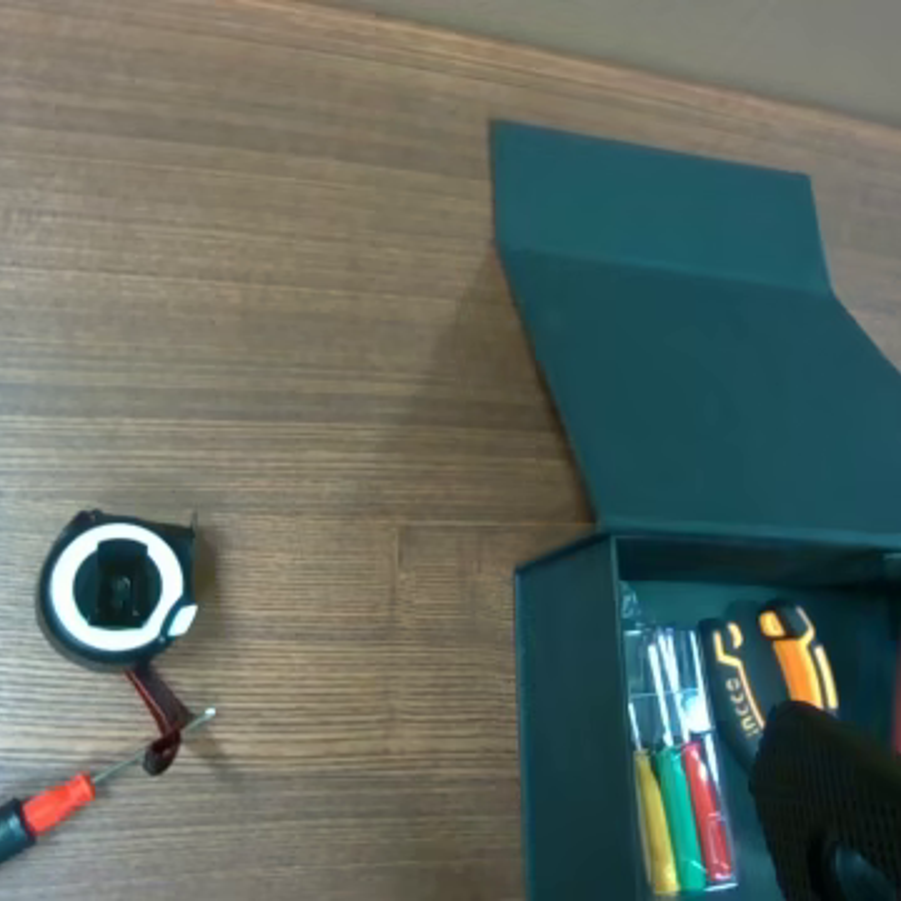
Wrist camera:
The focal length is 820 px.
**Question:** If the robot's rightward approach in the camera view was meant to end in line with the tape measure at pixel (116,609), which error did it make, stopped short or overshot?
a. stopped short
b. overshot
**Answer:** b. overshot

**Question:** If a spotlight crossed the photo starting at the left edge, would it light the tape measure after or before lighting the centre?
a. before
b. after
**Answer:** a. before

